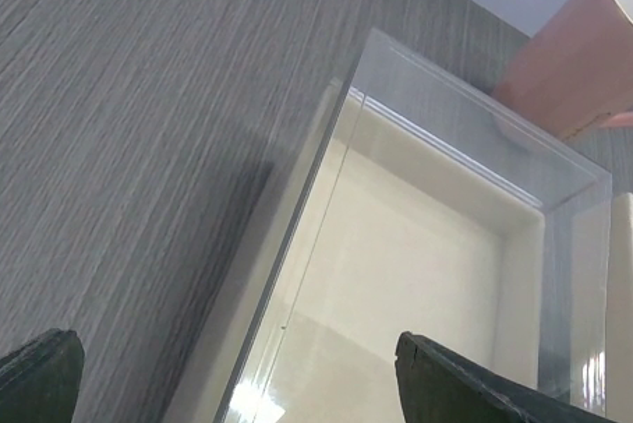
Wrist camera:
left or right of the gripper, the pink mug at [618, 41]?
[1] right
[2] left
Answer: 1
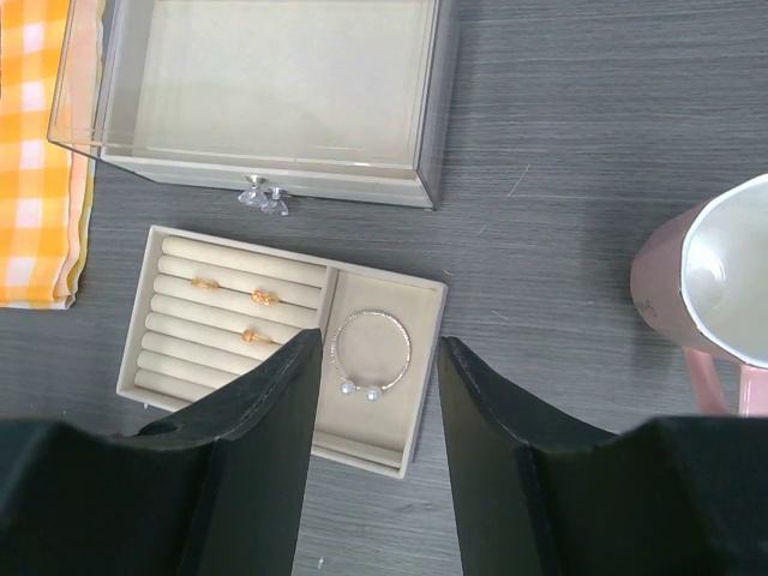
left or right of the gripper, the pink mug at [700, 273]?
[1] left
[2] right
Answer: 2
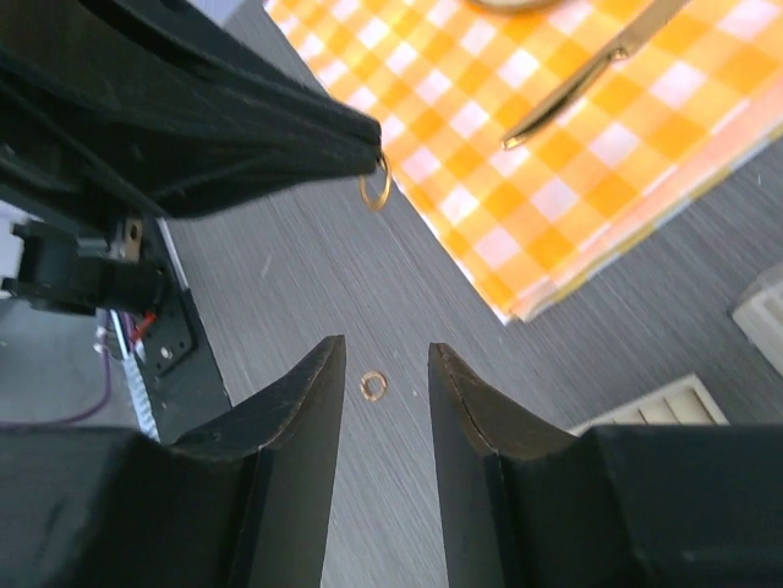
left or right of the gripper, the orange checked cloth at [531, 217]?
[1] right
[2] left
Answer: 1
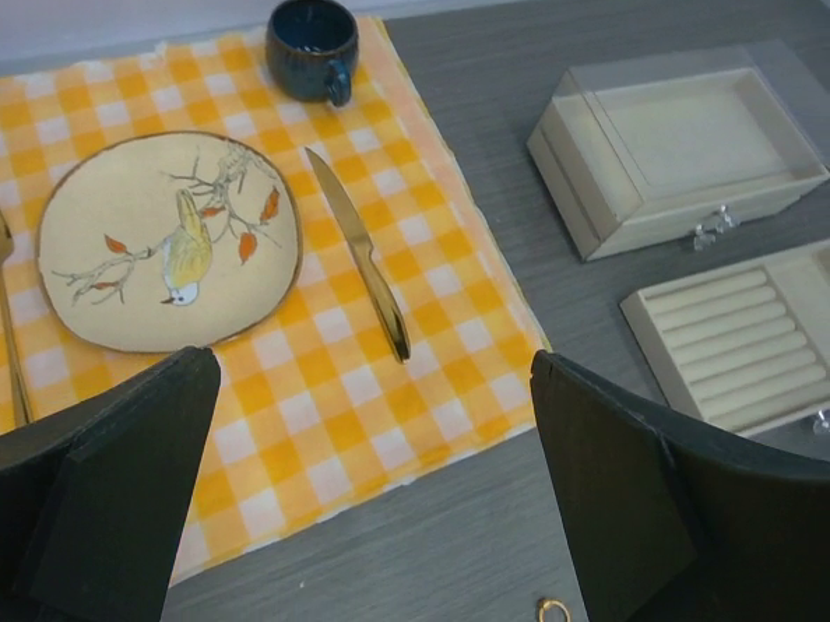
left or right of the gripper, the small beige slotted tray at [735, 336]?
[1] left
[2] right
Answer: 2
